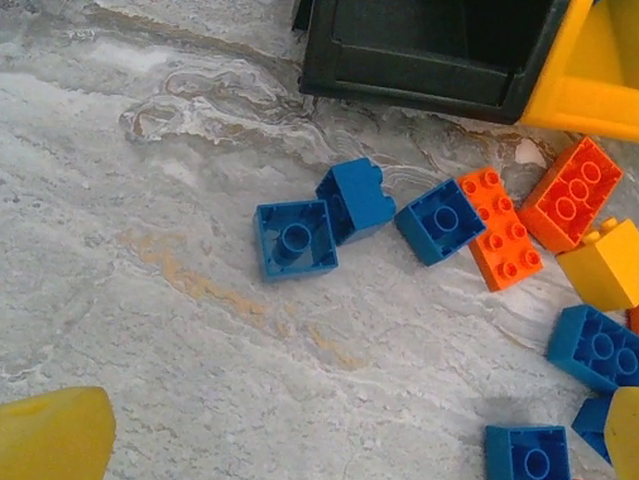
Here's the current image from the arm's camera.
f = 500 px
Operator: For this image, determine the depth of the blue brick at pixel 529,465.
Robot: The blue brick at pixel 529,465 sits 22.5 cm from the camera.
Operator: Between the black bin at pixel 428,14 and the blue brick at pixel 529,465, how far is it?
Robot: Going straight from the blue brick at pixel 529,465 to the black bin at pixel 428,14 covers 25.5 cm.
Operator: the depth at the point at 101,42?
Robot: Looking through the camera, the point at 101,42 is about 24.5 cm away.
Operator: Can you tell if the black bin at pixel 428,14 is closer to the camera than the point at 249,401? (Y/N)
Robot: N.
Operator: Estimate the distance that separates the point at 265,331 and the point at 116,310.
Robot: The segment joining the point at 265,331 and the point at 116,310 has a length of 6.4 cm.
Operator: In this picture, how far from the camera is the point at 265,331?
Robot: In this image, the depth of the point at 265,331 is roughly 22.8 cm.
